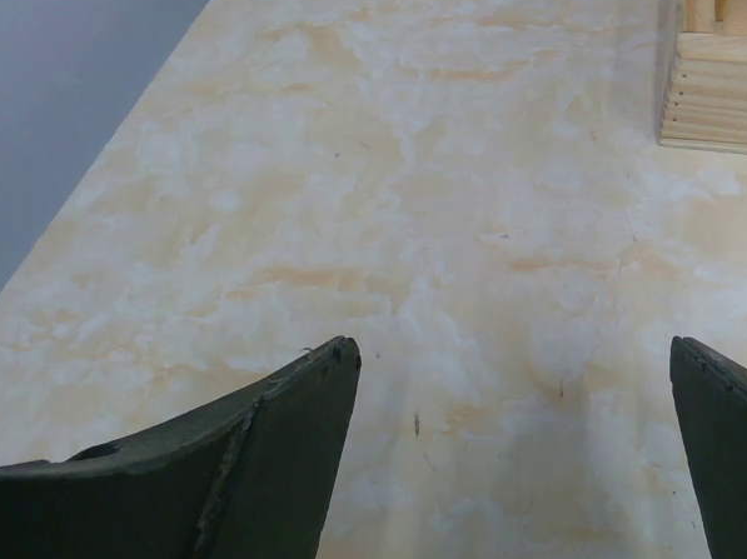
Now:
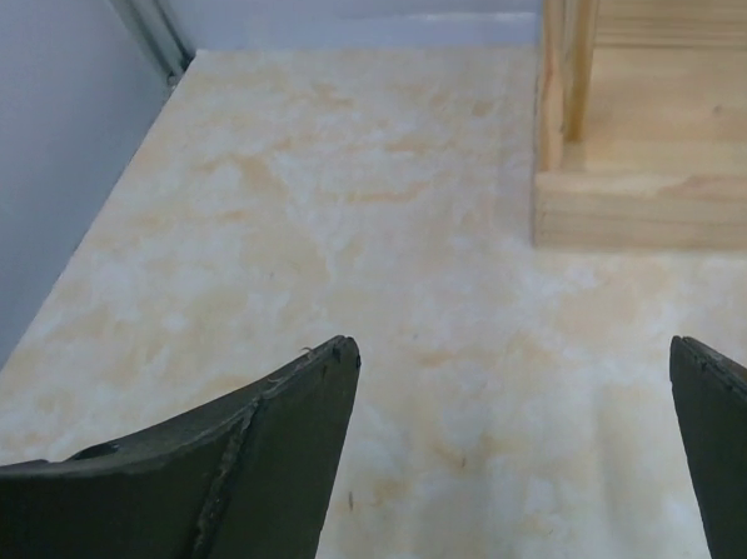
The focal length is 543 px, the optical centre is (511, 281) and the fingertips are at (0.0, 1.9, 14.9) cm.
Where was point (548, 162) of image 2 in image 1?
[695, 22]
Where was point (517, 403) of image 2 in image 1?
[632, 326]
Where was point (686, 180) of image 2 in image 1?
out of view
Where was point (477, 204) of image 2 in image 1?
[587, 88]
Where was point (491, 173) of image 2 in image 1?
[605, 53]
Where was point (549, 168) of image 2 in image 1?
[697, 28]
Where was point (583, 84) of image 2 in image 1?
out of view
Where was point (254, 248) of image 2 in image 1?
[319, 124]
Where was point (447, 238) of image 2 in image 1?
[548, 124]
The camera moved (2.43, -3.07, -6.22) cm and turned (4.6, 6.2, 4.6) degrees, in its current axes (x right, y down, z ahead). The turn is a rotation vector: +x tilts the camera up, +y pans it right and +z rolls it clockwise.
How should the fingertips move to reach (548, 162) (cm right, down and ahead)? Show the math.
In image 1: (695, 22)
Lens distortion: small
With the camera's turn undone = (695, 22) rotated by (-4.6, -6.2, -4.6) degrees = (608, 69)
Parallax in y = 69 - 162 = -93 px
Pixels from centre = 69 - 281 = -212 px
Depth = (focal length * move down - pixels from centre * move ahead) / parallax = (543 * (-3.07) - (-212) * (-6.22)) / (-93) = (-1667.01 - 1318.64) / (-93) = -2985.65 / (-93) = 32.1 cm
Right of the camera = (x - centre x) * depth / focal length = (548 - 511) * 32.1 / 543 = 2.2 cm
Down from the camera = (y - centre y) * depth / focal length = (162 - 281) * 32.1 / 543 = -7.0 cm
Offset = (right, down, depth) - fingertips = (2.2, -7.0, 32.1) - (0.0, 1.9, 14.9) = (2.2, -8.9, 17.2) cm
Is that point where the fingertips would close? no
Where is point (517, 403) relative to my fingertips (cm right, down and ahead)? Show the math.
In image 1: (632, 326)
Lens distortion: small
With the camera's turn undone = (632, 326) rotated by (-4.6, -6.2, -4.6) degrees = (577, 362)
Parallax in x = 577 - 517 = 60 px
Pixels from centre = 577 - 511 = 66 px
Depth = (focal length * move right - pixels from centre * move ahead) / parallax = (543 * 2.43 - 66 * (-6.22)) / 60 = (1319.49 - (-410.52)) / 60 = 1730.01 / 60 = 28.8 cm
Right of the camera = (x - centre x) * depth / focal length = (517 - 511) * 28.8 / 543 = 0.3 cm
Down from the camera = (y - centre y) * depth / focal length = (403 - 281) * 28.8 / 543 = 6.5 cm
Offset = (right, down, depth) - fingertips = (0.3, 6.5, 28.8) - (0.0, 1.9, 14.9) = (0.3, 4.6, 13.9) cm
Is that point where the fingertips would close? no
